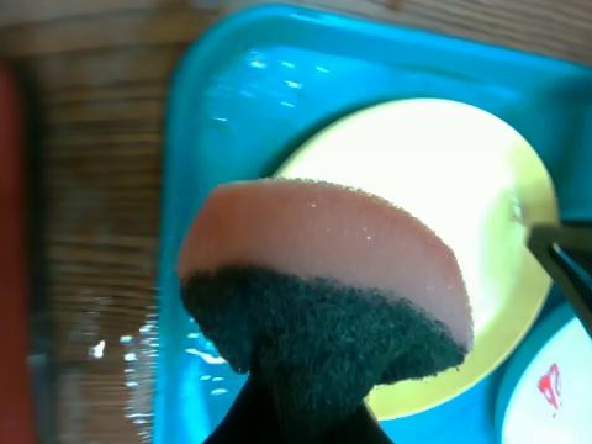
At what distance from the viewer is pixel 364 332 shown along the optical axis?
66 millimetres

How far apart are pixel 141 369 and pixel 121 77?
0.154m

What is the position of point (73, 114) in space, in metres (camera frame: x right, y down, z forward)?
(-0.100, -0.048, 0.179)

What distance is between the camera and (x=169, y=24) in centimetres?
17.6

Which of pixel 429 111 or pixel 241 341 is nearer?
pixel 241 341

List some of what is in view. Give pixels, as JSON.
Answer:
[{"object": "sponge", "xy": [327, 284]}]

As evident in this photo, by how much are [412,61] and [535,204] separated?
10.9 cm

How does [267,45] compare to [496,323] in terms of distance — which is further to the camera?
[496,323]

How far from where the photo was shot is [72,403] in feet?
0.724

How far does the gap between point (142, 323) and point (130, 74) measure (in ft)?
0.415

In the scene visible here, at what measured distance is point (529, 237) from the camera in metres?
0.226

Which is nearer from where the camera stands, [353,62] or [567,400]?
[353,62]

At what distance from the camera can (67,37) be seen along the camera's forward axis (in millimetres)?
170

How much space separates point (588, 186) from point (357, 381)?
25.5 cm

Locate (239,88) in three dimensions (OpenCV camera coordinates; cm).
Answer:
(-2.6, -6.3, 18.8)

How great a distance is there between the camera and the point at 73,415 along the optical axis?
223mm

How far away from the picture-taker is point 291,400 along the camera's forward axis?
0.065 metres

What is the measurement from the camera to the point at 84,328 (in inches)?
8.25
